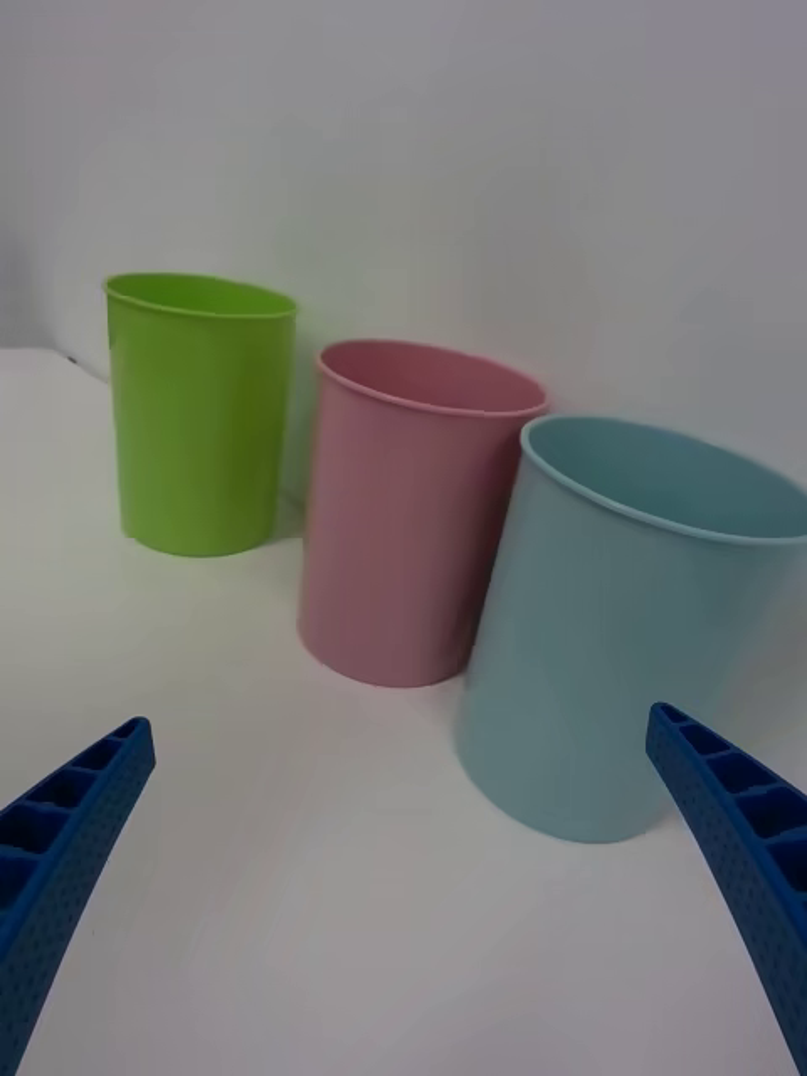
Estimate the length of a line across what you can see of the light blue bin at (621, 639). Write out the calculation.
Real size ≈ 26.1 cm
Edge pixels: (585, 843), (679, 433)
Size in the image = √((679 − 585)² + (843 − 433)²) = 421 px
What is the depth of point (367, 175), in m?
0.551
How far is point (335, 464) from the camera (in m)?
0.437
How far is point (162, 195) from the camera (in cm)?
75.0
